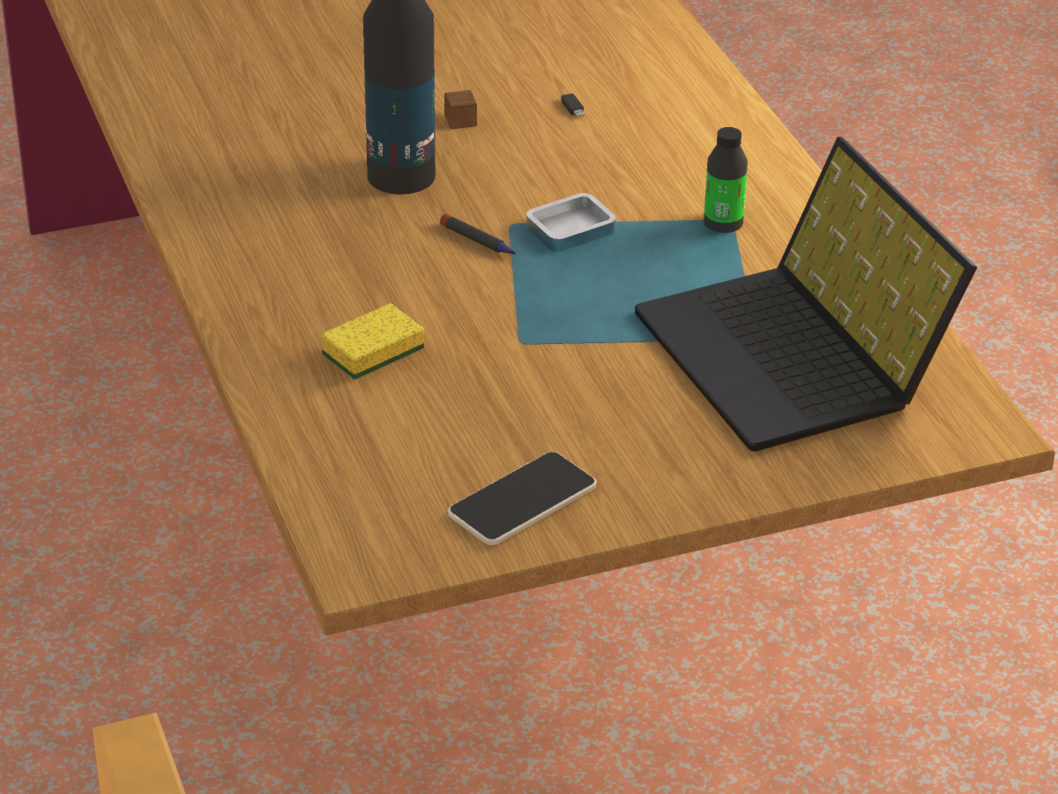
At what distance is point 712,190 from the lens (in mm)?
3317

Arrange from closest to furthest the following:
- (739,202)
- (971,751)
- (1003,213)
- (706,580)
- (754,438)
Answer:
(754,438) < (739,202) < (971,751) < (706,580) < (1003,213)

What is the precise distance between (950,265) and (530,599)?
39.99 inches

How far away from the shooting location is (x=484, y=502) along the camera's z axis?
2.904 meters

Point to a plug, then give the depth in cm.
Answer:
(572,105), 357.1 cm

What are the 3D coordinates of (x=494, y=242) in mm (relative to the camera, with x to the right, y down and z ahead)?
(-43, -191, 3298)

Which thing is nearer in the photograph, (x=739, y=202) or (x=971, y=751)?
(x=739, y=202)

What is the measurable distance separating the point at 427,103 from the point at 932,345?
74.0cm

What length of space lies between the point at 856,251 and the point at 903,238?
0.083 meters

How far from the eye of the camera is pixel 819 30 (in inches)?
201.05

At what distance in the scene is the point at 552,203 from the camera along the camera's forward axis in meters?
3.362

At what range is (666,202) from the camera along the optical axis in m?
3.403

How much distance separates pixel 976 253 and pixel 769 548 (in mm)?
873

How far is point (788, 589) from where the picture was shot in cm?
381.1

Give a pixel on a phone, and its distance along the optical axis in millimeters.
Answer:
(521,498), 2911 millimeters

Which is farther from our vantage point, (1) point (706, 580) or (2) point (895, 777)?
(1) point (706, 580)

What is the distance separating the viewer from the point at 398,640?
371.5 centimetres

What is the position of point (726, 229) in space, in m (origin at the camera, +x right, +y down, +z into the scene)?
(0.247, -0.210, 3.344)

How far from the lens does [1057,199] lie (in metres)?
4.640
